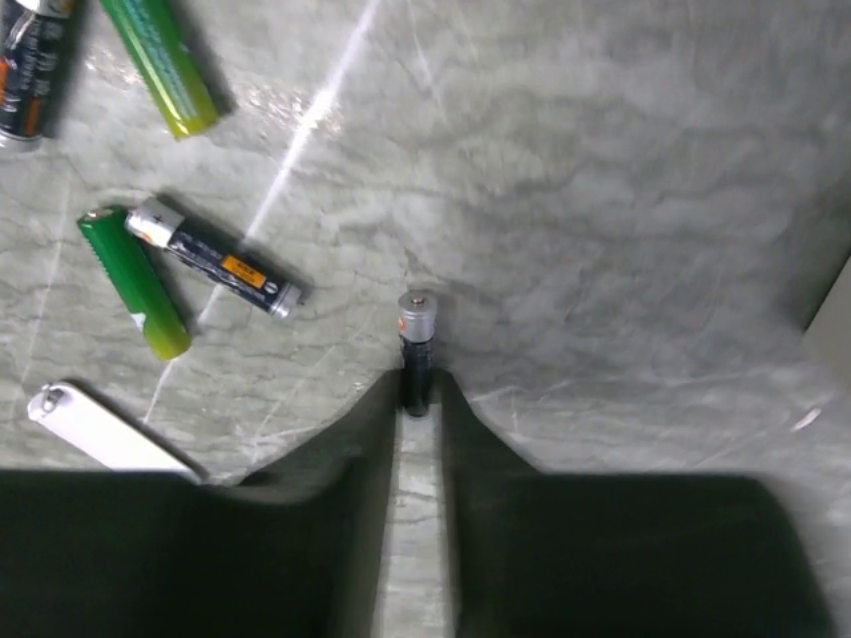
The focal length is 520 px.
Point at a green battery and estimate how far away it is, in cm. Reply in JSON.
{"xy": [122, 258], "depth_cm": 12.8}
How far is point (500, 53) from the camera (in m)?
0.100
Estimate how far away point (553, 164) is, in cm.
11.2
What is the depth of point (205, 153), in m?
0.118
